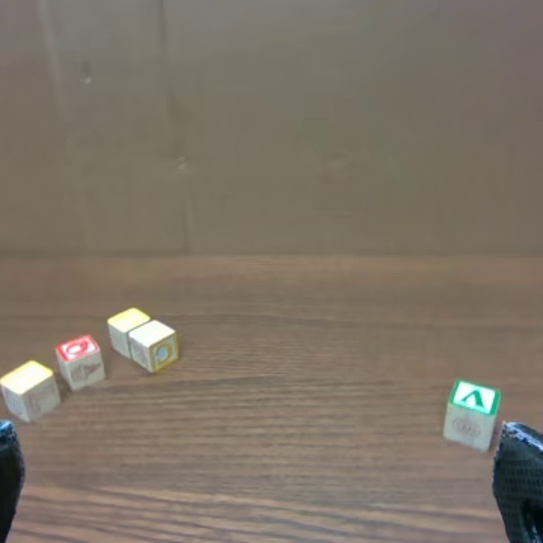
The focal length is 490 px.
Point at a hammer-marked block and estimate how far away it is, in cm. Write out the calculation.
Position in the image: (29, 386)
Edge pixels: (6, 403), (54, 379)
Apparent size = √((54 − 6)² + (403 − 379)²) = 54 px
Physical size ≈ 4.1 cm
Distance = focal length × physical size / apparent size = 490 × 4.1 / 54 = 37.2 cm
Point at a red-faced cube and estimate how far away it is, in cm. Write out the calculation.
Position in the image: (80, 353)
Edge pixels: (73, 339), (88, 383)
Apparent size = √((88 − 73)² + (383 − 339)²) = 46 px
Physical size ≈ 3.9 cm
Distance = focal length × physical size / apparent size = 490 × 3.9 / 46 = 41.5 cm
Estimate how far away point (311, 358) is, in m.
0.426
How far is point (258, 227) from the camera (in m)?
0.629
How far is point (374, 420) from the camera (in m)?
0.353
